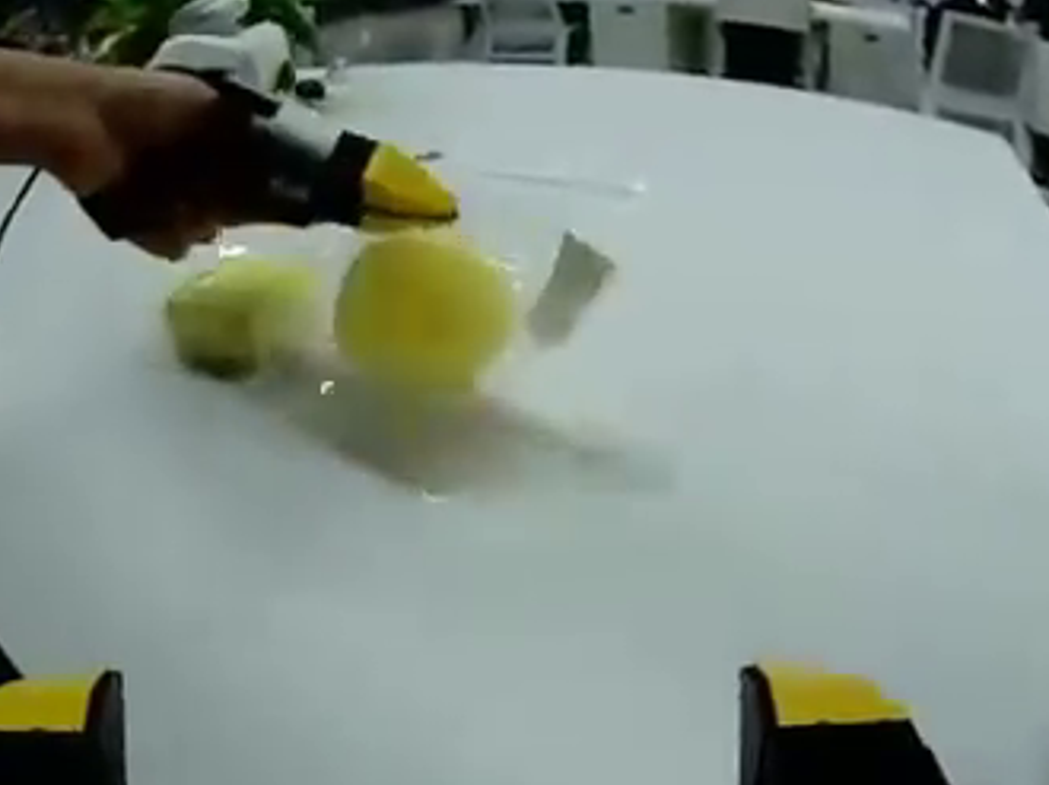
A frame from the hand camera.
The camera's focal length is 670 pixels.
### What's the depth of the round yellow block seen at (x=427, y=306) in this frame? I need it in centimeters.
It's about 31.5 cm away.

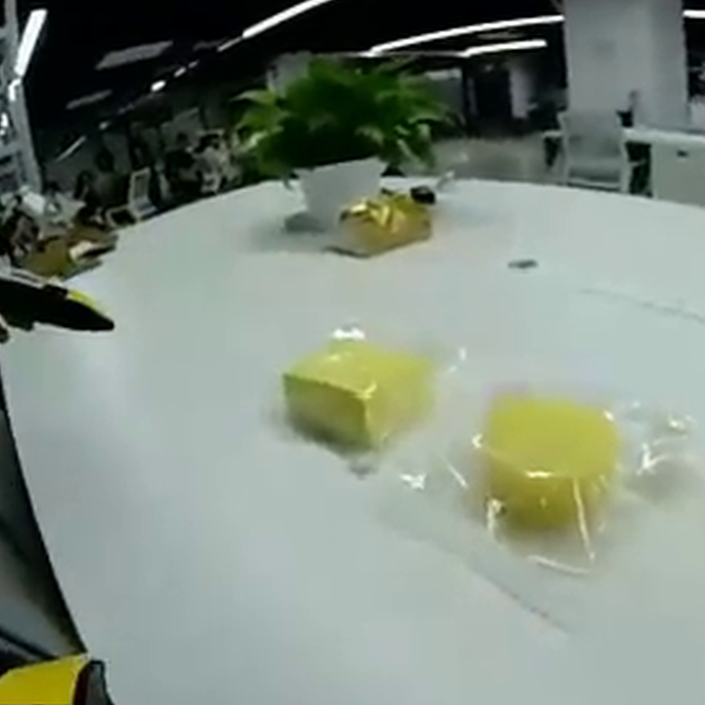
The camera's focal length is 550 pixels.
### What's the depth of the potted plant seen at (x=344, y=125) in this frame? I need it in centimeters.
It's about 81.4 cm away.

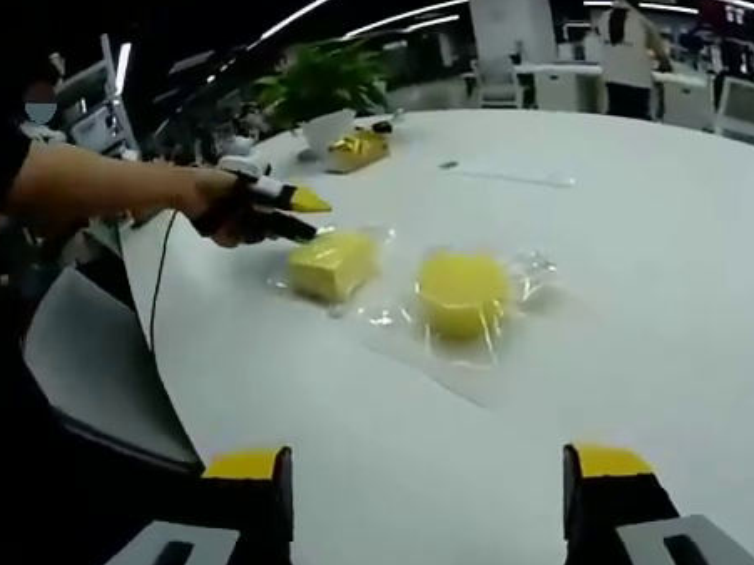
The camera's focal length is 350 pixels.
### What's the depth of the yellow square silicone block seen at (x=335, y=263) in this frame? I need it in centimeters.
It's about 35.4 cm away.

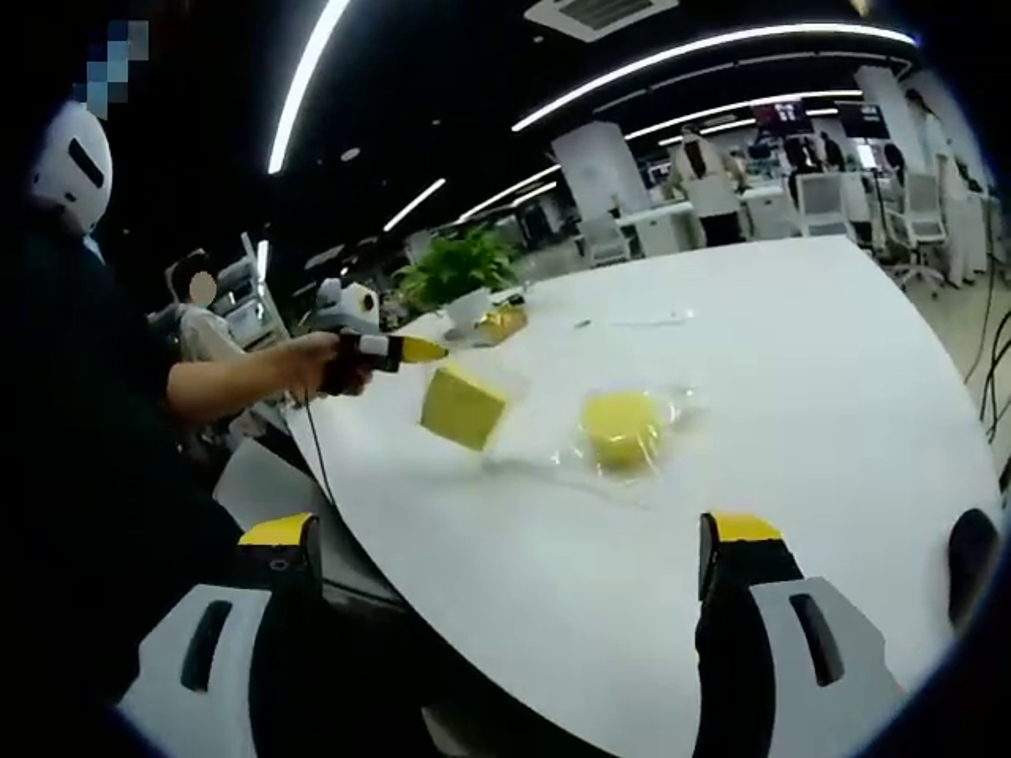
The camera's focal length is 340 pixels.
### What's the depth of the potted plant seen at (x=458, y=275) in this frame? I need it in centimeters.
It's about 94.8 cm away.

